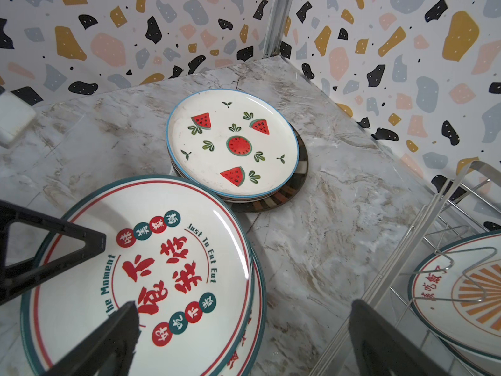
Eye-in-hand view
To line up with the red-lettered plate at [148, 284], the gripper must shift left.
The forward offset of the red-lettered plate at [148, 284] from the gripper's fingertips along the tool axis is 9.3 cm.
